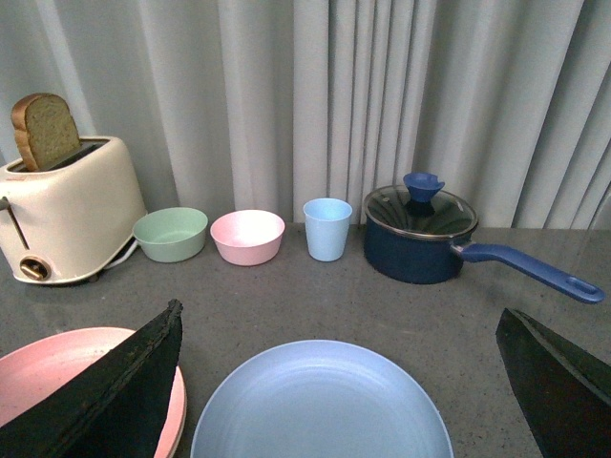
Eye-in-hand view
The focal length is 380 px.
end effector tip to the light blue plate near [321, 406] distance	0.32 meters
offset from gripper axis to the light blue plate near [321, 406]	0.01 meters to the right, then 0.27 meters down
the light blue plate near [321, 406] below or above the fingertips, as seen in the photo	below
